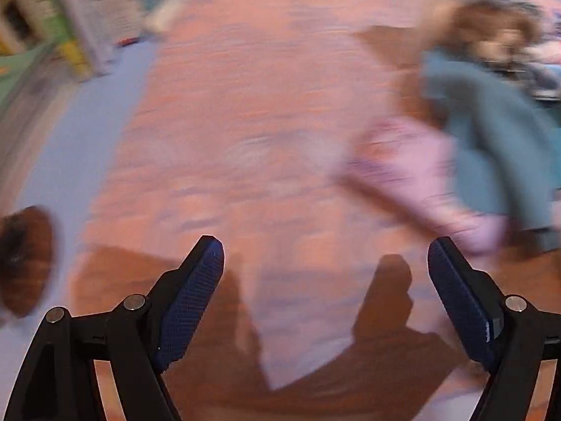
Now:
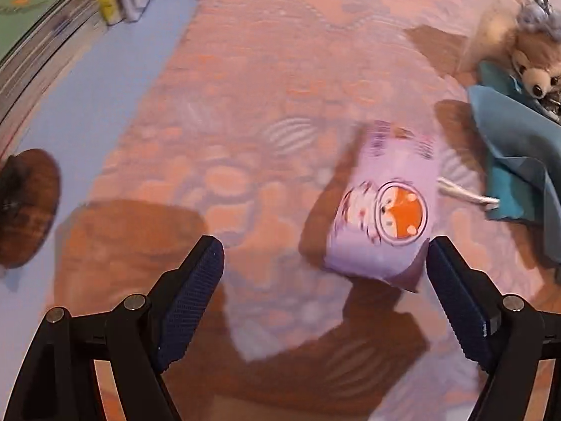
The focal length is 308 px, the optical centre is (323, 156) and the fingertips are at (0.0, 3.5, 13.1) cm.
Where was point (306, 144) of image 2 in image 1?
[267, 161]
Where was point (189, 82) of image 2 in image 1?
[156, 122]
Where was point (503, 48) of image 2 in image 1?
[447, 29]
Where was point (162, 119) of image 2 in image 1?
[135, 160]
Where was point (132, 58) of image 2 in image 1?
[106, 109]
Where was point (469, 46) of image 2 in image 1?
[418, 35]
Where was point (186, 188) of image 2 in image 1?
[163, 219]
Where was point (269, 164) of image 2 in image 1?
[235, 185]
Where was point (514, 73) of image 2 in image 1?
[460, 50]
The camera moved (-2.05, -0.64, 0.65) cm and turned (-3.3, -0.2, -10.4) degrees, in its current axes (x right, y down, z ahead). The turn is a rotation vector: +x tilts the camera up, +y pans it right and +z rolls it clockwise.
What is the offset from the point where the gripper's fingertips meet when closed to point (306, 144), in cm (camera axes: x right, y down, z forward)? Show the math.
Match in image 1: (267, 161)
Lens distortion: small
Without the rotation = (267, 161) rotated by (3.3, 0.2, 10.4) degrees = (270, 133)
Disparity in x = 270 - 306 = -36 px
Pixels from centre = 270 - 323 = -53 px
Depth = (focal length · move right - pixels from centre · move ahead) / disparity = (308 · (-2.05) - (-53) · 0.65) / (-36) = (-631.4 - (-34.45)) / (-36) = -596.95 / (-36) = 16.6 cm
Right of the camera = (x - centre x) · depth / focal length = (306 - 323) · 16.6 / 308 = -0.9 cm
Down from the camera = (y - centre y) · depth / focal length = (144 - 156) · 16.6 / 308 = -0.6 cm
From the fingertips = (right, down, depth) - fingertips = (-0.9, -0.6, 16.6) - (0.0, 3.5, 13.1) = (-0.9, -4.1, 3.5) cm
Between the fingers? no
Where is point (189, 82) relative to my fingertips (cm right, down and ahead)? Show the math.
Match in image 1: (156, 122)
Lens distortion: too large to triangulate
Estimated depth ≈ 17.0 cm
Right of the camera ≈ -8.0 cm
Down from the camera ≈ -4.4 cm
From the fingertips = (right, down, depth) - fingertips = (-8.0, -4.4, 17.0) - (0.0, 3.5, 13.1) = (-8.0, -7.9, 3.9) cm
Between the fingers? no
